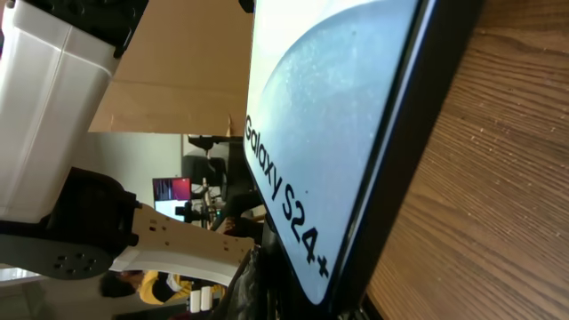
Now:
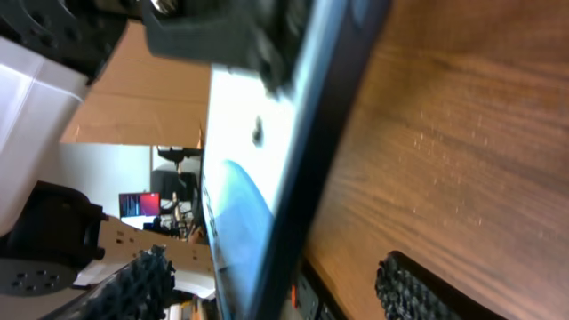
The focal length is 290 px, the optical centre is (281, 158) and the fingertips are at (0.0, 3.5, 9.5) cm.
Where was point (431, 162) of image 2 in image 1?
[493, 159]
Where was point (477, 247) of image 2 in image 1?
[553, 263]
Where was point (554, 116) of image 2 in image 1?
out of view
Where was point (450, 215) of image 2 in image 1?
[516, 222]
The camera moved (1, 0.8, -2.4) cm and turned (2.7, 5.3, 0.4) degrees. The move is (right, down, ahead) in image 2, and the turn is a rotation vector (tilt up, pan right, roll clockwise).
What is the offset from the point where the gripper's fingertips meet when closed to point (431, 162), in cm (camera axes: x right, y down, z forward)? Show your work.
Match in image 1: (493, 159)
Lens distortion: small
Corrected for the turn = (493, 159) rotated by (-2.7, -5.3, -0.4) degrees = (455, 171)
Shift in x = 455 − 431 = 24 px
Pixels from centre = 455 − 281 = 174 px
Depth = (focal length × move right − pixels from centre × move ahead) / shift = (290 × 1 − 174 × (-2.4)) / 24 = (290 − (-417.6)) / 24 = 707.6 / 24 = 29.5 cm
Right of the camera = (x − centre x) × depth / focal length = (431 − 281) × 29.5 / 290 = 15.3 cm
Down from the camera = (y − centre y) × depth / focal length = (162 − 158) × 29.5 / 290 = 0.4 cm
From the fingertips = (right, down, depth) − fingertips = (15.3, 0.4, 29.5) − (0.0, 3.5, 9.5) = (15.3, -3.1, 20.0) cm
If I closed now, would that point be between the fingertips? no
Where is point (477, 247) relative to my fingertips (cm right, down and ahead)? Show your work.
Match in image 1: (553, 263)
Lens distortion: small
Corrected for the turn = (553, 263) rotated by (-2.7, -5.3, -0.4) degrees = (511, 268)
Shift in x = 511 − 477 = 34 px
Pixels from centre = 511 − 281 = 230 px
Depth = (focal length × move right − pixels from centre × move ahead) / shift = (290 × 1 − 230 × (-2.4)) / 34 = (290 − (-552)) / 34 = 842 / 34 = 24.8 cm
Right of the camera ≈ 17.0 cm
Down from the camera ≈ 7.7 cm
From the fingertips = (right, down, depth) − fingertips = (17.0, 7.7, 24.8) − (0.0, 3.5, 9.5) = (17.0, 4.2, 15.3) cm
If I closed now, would that point be between the fingertips? no
